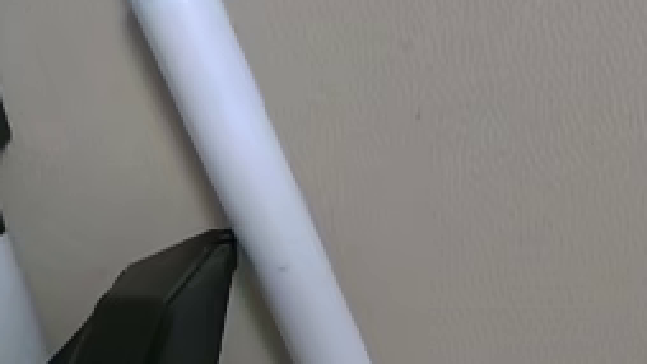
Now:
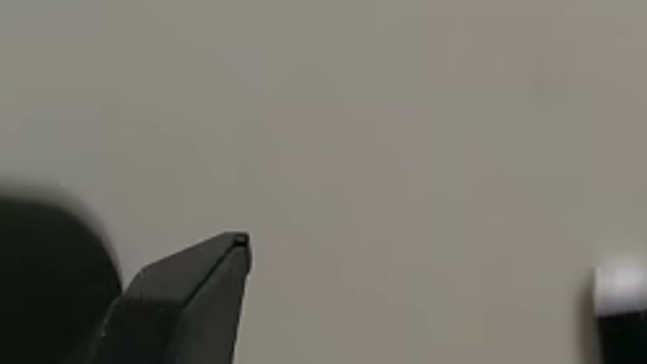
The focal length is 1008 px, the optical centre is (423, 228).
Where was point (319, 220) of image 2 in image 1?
out of view
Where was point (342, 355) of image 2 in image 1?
out of view
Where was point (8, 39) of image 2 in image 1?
out of view
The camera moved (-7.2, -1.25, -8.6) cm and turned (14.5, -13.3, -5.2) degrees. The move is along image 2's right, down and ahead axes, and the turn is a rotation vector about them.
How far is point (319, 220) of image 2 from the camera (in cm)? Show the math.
Match in image 1: out of view, so can't triangulate
Estimated depth ≈ 26.4 cm
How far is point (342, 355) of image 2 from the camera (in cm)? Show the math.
Match in image 1: out of view, so can't triangulate
Estimated depth ≈ 26.5 cm
